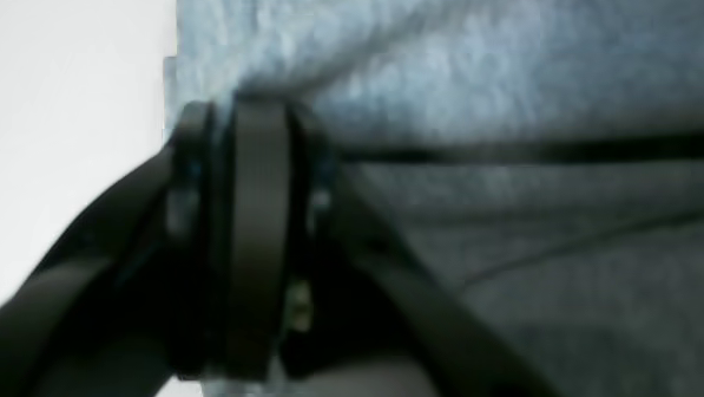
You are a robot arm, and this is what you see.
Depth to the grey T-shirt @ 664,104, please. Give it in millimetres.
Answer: About 154 millimetres from the camera.
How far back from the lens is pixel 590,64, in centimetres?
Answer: 15.2 centimetres.
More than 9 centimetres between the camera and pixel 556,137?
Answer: Yes
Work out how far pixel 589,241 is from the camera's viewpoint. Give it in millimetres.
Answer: Estimated at 156 millimetres.
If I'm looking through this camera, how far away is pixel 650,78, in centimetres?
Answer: Close to 15.3 centimetres.
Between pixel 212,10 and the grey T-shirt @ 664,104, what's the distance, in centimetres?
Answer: 10.9 centimetres or so.
